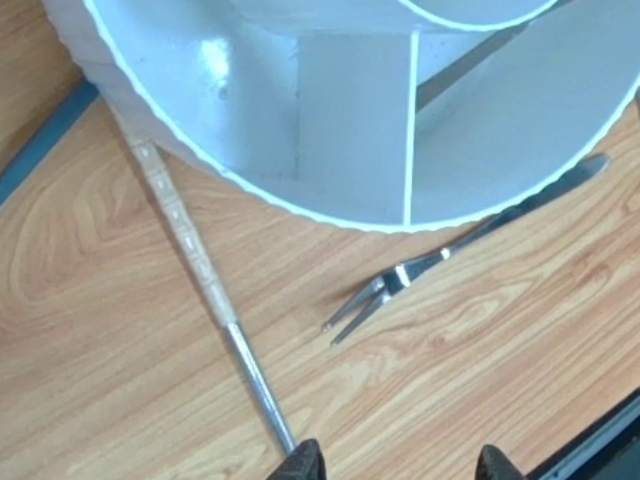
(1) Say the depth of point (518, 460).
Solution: 35.9 cm.
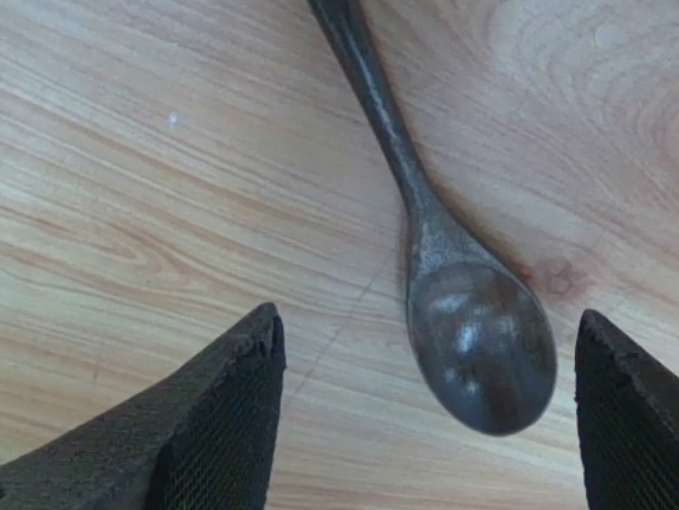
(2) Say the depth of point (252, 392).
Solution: 12.1 cm.
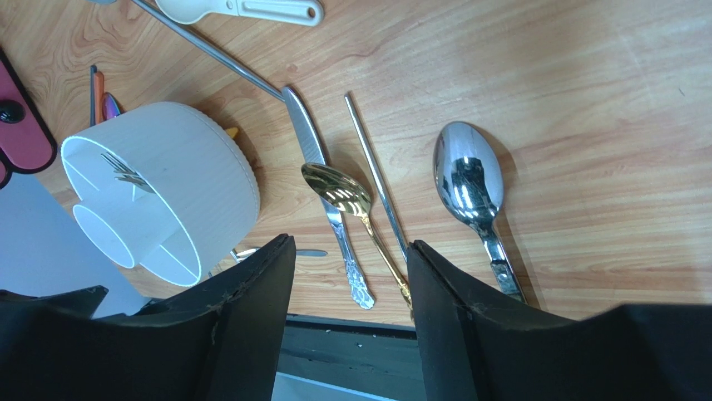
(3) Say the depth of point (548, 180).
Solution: 20.7 cm.
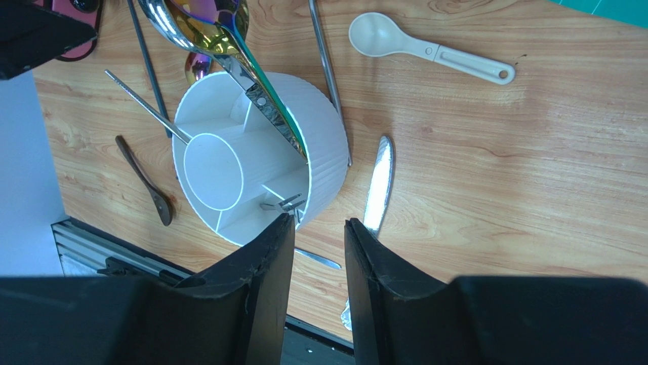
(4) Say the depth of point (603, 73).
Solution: 21.7 cm.
